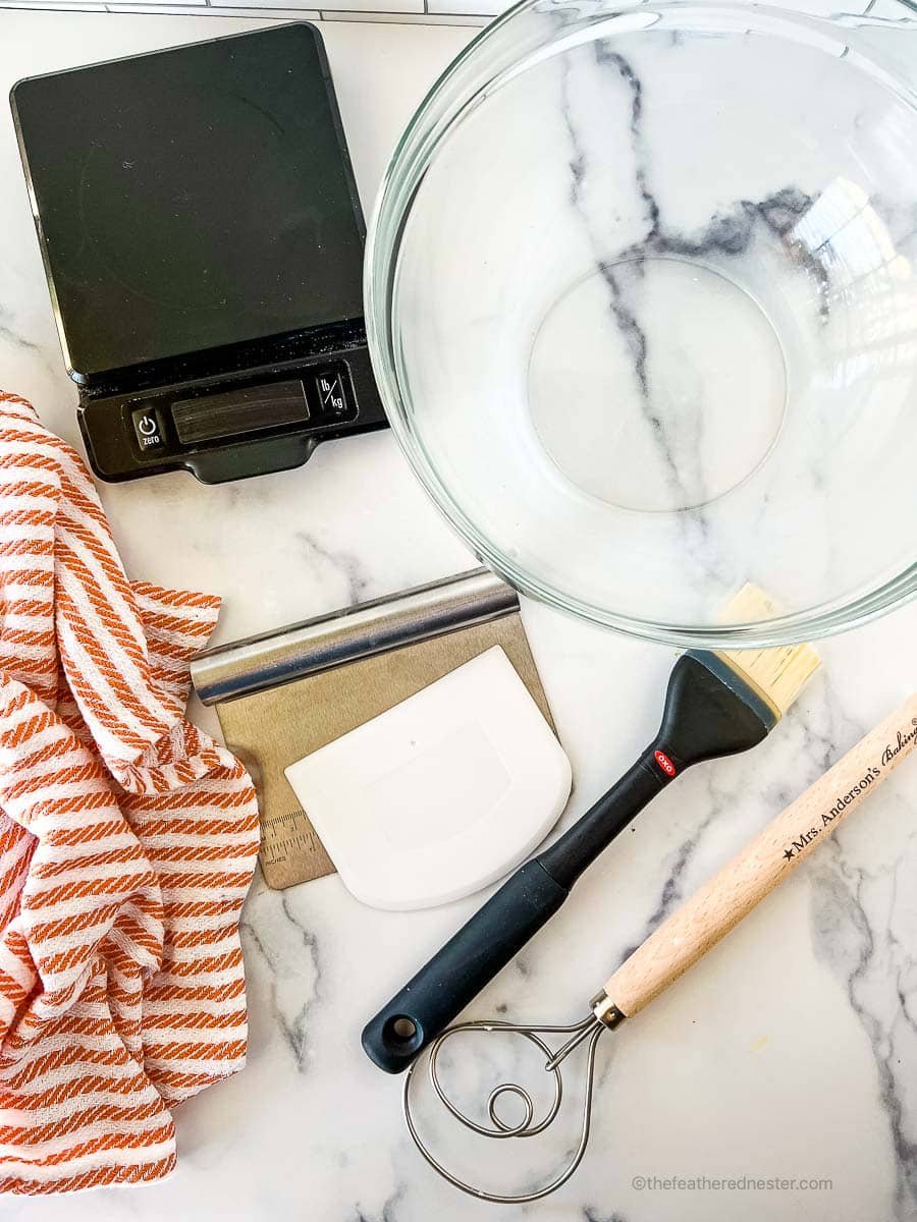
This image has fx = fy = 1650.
The surface at [397, 528] and the metal bench scraper @ [347, 688] are 7.6 centimetres apart.
The brush bristles @ [768, 662] and the surface at [650, 523] are 7.9 centimetres apart.
The segment joining the pastry brush @ [546, 879] and the black kitchen scale @ [202, 253] has a length of 30.4 centimetres.
Relative to the camera, the brush bristles @ [768, 662] sits at a depth of 71.1 centimetres.
The estimated depth of the metal bench scraper @ [347, 688] from the camera is 74.1 centimetres.
The segment joining the surface at [482, 407] and the surface at [896, 827] has a length of 26.4 centimetres.
The depth of the black kitchen scale @ [202, 253] is 69.8 centimetres.
The range from the camera to the pastry brush @ [546, 879] is 70.4 centimetres.
